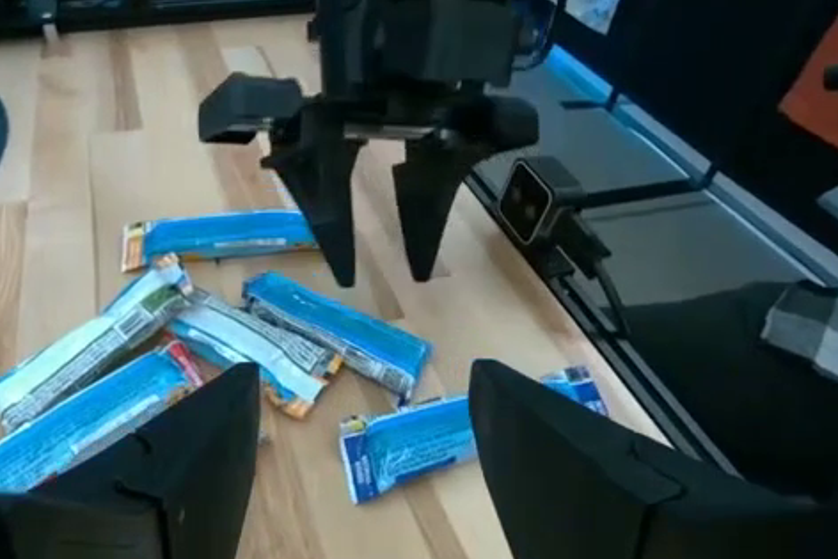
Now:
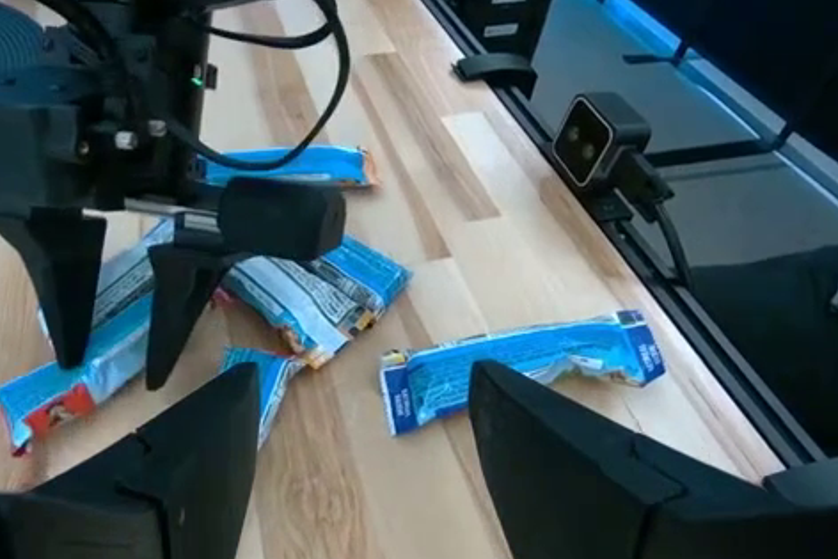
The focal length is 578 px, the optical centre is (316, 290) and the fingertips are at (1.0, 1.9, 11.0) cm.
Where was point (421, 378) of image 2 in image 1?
[380, 445]
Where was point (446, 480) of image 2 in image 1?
[408, 549]
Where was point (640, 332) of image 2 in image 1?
[586, 389]
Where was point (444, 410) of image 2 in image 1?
[405, 476]
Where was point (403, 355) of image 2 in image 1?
[362, 421]
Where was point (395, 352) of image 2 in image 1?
[353, 419]
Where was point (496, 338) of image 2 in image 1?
[451, 400]
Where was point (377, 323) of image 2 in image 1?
[342, 379]
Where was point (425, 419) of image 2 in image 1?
[385, 487]
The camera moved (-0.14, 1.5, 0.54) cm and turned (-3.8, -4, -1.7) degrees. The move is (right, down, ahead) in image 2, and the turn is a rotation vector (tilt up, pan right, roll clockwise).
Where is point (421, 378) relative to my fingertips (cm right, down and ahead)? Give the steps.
Same point in image 1: (380, 445)
Lens distortion: small
Corrected for the turn = (380, 445) rotated by (3.8, 4, 1.7) degrees = (416, 408)
Parallax in y = 408 - 378 = 30 px
Pixels from centre = 408 - 290 = 118 px
Depth = (focal length * move down - pixels from centre * move ahead) / parallax = (578 * 1.5 - 118 * 0.54) / 30 = (867 - 63.72) / 30 = 803.28 / 30 = 26.8 cm
Right of the camera = (x - centre x) * depth / focal length = (421 - 316) * 26.8 / 578 = 4.9 cm
Down from the camera = (y - centre y) * depth / focal length = (378 - 290) * 26.8 / 578 = 4.1 cm
From the fingertips = (right, down, depth) - fingertips = (4.9, 4.1, 26.8) - (1.0, 1.9, 11.0) = (3.9, 2.2, 15.8) cm
Between the fingers? no
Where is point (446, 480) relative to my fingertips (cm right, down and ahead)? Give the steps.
Same point in image 1: (408, 549)
Lens distortion: small
Corrected for the turn = (408, 549) rotated by (3.8, 4, 1.7) degrees = (440, 510)
Parallax in y = 510 - 480 = 30 px
Pixels from centre = 510 - 290 = 220 px
Depth = (focal length * move down - pixels from centre * move ahead) / parallax = (578 * 1.5 - 220 * 0.54) / 30 = (867 - 118.8) / 30 = 748.2 / 30 = 24.9 cm
Right of the camera = (x - centre x) * depth / focal length = (446 - 316) * 24.9 / 578 = 5.6 cm
Down from the camera = (y - centre y) * depth / focal length = (480 - 290) * 24.9 / 578 = 8.2 cm
From the fingertips = (right, down, depth) - fingertips = (5.6, 8.2, 24.9) - (1.0, 1.9, 11.0) = (4.6, 6.3, 13.9) cm
Between the fingers? no
